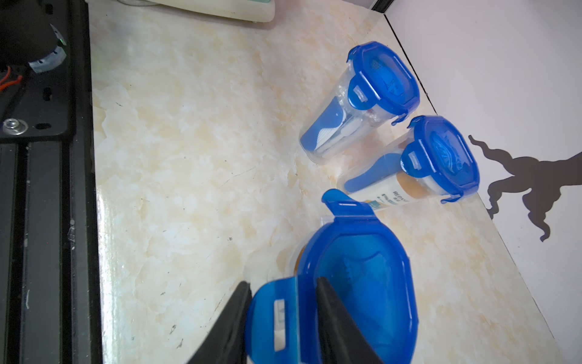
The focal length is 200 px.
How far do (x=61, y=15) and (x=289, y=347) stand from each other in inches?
15.48

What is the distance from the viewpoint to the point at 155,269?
0.662ft

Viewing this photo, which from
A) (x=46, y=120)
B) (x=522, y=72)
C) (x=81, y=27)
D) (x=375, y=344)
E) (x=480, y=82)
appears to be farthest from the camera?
(x=480, y=82)

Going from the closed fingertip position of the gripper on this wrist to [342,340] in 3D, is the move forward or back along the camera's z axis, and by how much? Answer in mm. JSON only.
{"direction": "back", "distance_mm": 29}

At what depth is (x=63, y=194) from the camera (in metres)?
0.193

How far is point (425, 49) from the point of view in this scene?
1.878 feet

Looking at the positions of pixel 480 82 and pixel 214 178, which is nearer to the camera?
pixel 214 178

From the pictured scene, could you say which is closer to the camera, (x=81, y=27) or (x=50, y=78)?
(x=50, y=78)

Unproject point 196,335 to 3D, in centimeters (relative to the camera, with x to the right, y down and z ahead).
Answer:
(-8.4, 14.4, 19.7)

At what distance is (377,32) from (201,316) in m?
0.708

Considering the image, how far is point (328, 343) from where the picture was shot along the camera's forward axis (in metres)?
0.073

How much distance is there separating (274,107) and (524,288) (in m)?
0.622

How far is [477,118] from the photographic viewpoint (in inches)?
19.70

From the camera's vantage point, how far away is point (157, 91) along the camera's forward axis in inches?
10.38

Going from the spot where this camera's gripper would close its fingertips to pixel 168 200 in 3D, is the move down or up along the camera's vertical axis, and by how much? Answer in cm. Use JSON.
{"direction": "up", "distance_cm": 2.5}

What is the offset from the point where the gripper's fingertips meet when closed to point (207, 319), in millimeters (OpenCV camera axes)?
(-77, 84, 109)

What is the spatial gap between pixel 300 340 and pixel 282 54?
15.88 inches

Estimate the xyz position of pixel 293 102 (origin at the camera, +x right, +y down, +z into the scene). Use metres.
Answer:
(0.017, -0.117, 0.350)

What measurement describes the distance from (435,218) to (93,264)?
0.512 m

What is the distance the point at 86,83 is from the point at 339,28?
50.0 cm

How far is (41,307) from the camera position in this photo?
0.165 m

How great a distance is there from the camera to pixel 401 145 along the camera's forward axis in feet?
0.726

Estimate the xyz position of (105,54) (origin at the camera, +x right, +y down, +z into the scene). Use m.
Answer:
(-0.222, -0.140, 0.253)

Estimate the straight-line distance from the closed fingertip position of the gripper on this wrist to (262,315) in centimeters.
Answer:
1.6

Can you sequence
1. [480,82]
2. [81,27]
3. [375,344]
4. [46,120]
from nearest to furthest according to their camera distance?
1. [375,344]
2. [46,120]
3. [81,27]
4. [480,82]

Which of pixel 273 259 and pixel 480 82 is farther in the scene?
pixel 480 82

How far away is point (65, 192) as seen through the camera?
0.639ft
